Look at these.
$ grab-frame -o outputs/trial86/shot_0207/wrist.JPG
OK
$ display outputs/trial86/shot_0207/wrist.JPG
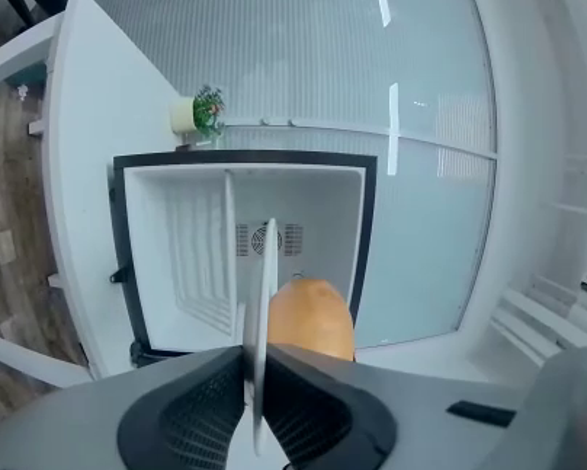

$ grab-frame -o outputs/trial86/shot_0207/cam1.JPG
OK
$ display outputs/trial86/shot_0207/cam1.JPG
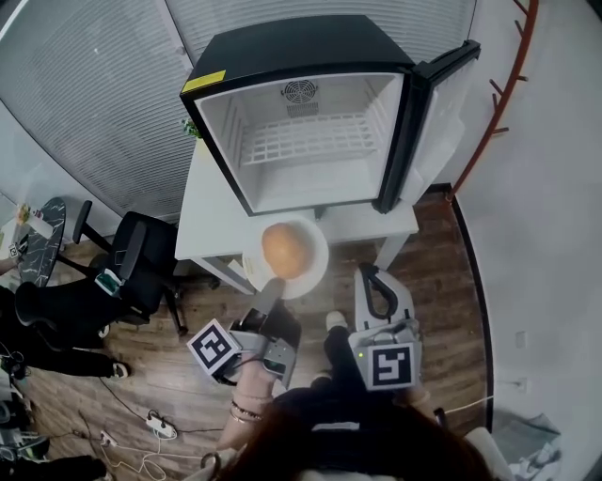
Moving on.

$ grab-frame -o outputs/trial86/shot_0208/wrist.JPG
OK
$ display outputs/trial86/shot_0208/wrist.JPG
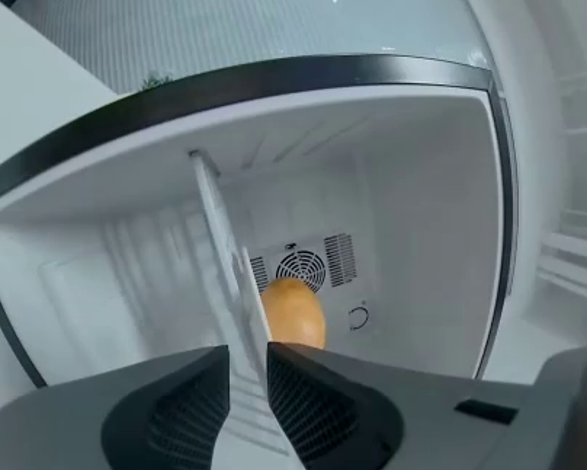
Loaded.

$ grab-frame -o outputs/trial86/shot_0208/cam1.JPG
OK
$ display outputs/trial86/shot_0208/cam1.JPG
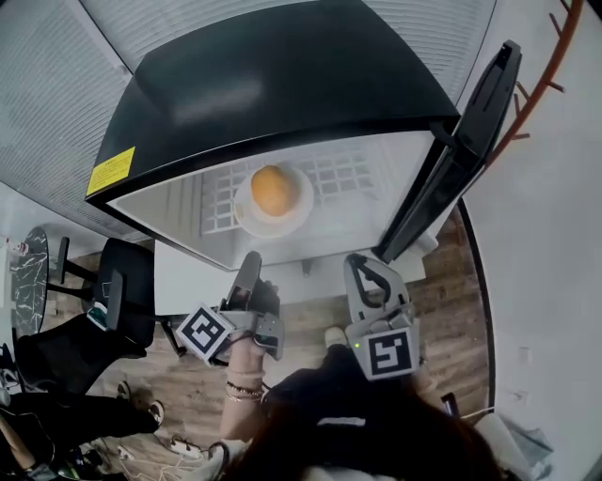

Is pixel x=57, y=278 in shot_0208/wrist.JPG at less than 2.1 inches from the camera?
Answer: No.
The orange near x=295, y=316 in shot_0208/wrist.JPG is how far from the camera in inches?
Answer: 6.9
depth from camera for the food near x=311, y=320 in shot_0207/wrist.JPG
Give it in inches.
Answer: 5.1
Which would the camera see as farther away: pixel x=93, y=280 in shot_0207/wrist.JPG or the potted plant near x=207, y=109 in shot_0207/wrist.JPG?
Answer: potted plant near x=207, y=109 in shot_0207/wrist.JPG
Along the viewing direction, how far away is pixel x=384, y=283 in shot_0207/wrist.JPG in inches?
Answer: 41.1
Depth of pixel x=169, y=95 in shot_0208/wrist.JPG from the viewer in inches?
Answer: 3.3
